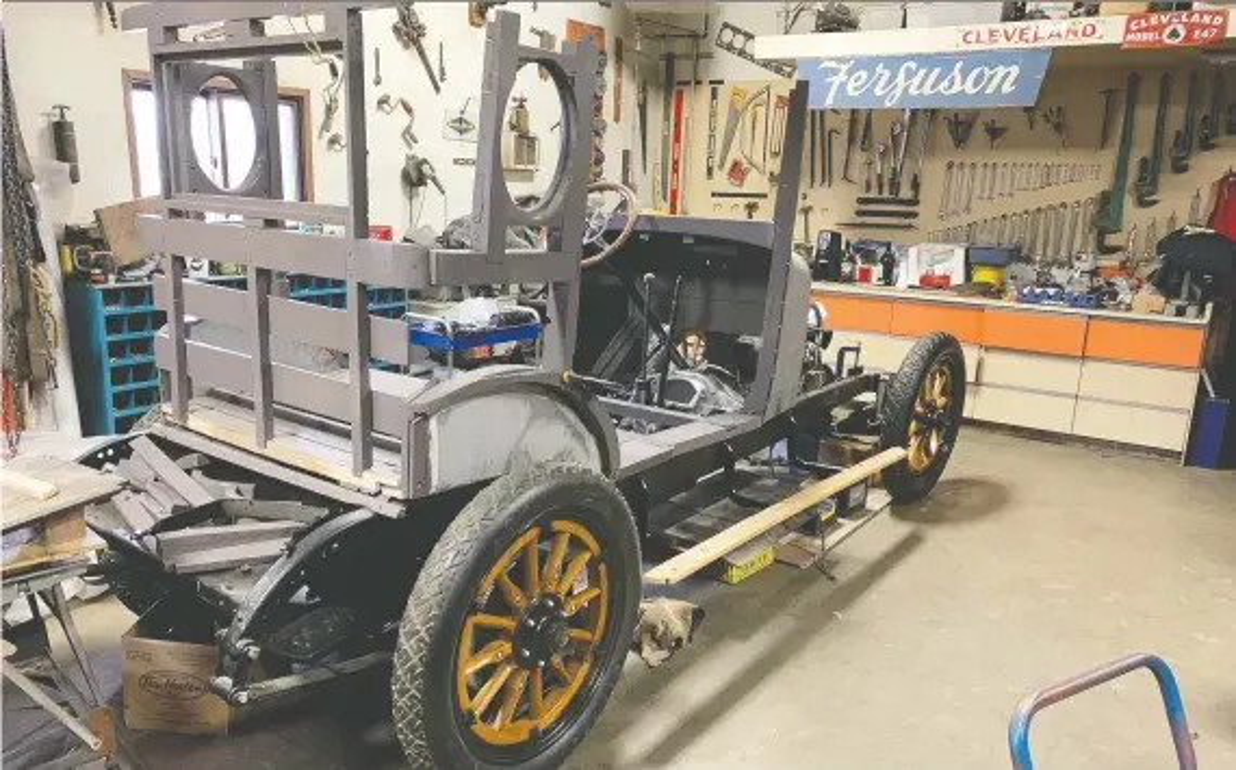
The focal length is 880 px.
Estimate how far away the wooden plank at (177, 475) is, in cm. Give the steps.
Edge pixels: (133, 439), (206, 504)
Actual size across the line of sight ≈ 28.5 cm
Size in the image = √((206 − 133)² + (504 − 439)²) = 98 px
Depth = focal length × actual size ÷ size in the image = 880 × 28.5 ÷ 98 = 255.9 cm
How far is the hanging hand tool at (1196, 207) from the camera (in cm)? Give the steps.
Edge pixels: (1198, 189), (1196, 225)
Actual size across the line of sight ≈ 25.4 cm
Size in the image = √((1198 − 1196)² + (225 − 189)²) = 36 px
Depth = focal length × actual size ÷ size in the image = 880 × 25.4 ÷ 36 = 620.9 cm
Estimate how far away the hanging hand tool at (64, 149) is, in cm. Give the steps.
Edge pixels: (60, 104), (70, 182)
Actual size across the line of sight ≈ 37.9 cm
Size in the image = √((70 − 60)² + (182 − 104)²) = 79 px
Depth = focal length × actual size ÷ size in the image = 880 × 37.9 ÷ 79 = 422.2 cm
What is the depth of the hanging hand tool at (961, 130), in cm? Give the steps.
Edge pixels: (959, 111), (959, 149)
Actual size across the line of sight ≈ 29.1 cm
Size in the image = 149 − 111 = 38 px
Depth = focal length × actual size ÷ size in the image = 880 × 29.1 ÷ 38 = 673.9 cm
